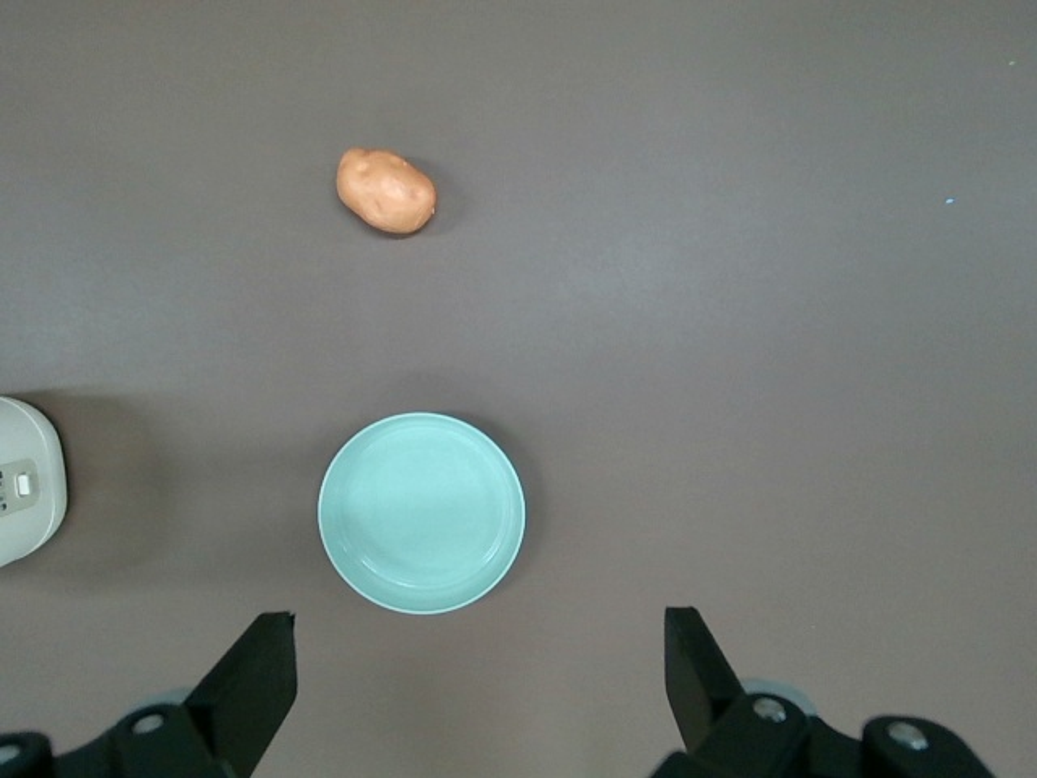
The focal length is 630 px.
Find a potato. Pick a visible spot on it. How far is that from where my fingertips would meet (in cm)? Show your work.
Where the fingertips would meet: pixel (486, 604), depth ≈ 15.5 cm
Potato: pixel (388, 192), depth ≈ 54.8 cm
Forward = object depth − fingertip depth = 54.8 − 15.5 = 39.3 cm
Right of the fingertips ≈ -11.2 cm
Down from the fingertips ≈ -22.8 cm
Total distance = √(forward² + right² + down²) = √(39.3² + (-11.2)² + (-22.8)²) = 46.8 cm
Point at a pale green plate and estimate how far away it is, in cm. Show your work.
Pixel: (422, 511)
Edges: (348, 440), (494, 586)
Size in pixels = √((494 − 348)² + (586 − 440)²) = 206 px
Physical size ≈ 20.0 cm
Depth = focal length × physical size / size in pixels = 630 × 20.0 / 206 = 61.2 cm
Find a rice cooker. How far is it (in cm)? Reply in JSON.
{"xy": [29, 480], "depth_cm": 55.3}
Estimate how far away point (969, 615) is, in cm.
64.6
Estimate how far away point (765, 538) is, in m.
0.635
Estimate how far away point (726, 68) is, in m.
0.595
